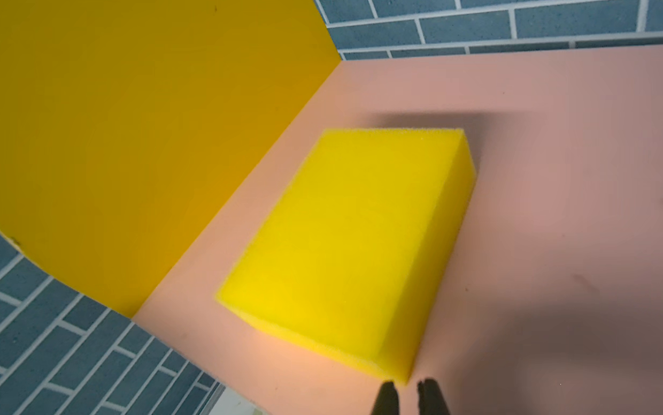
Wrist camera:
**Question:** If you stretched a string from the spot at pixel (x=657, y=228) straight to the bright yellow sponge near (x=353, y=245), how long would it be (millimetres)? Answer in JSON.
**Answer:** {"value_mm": 102}

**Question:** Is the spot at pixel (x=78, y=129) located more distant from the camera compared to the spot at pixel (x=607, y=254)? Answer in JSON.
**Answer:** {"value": true}

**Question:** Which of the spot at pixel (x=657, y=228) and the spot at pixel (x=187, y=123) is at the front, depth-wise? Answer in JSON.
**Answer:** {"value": "spot at pixel (x=657, y=228)"}

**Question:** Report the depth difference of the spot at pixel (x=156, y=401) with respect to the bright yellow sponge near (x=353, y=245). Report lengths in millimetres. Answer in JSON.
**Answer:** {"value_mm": 536}

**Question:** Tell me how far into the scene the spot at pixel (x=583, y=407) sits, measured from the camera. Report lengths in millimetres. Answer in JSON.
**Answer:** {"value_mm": 88}

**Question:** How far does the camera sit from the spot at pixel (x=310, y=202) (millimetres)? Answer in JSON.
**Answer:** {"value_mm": 145}

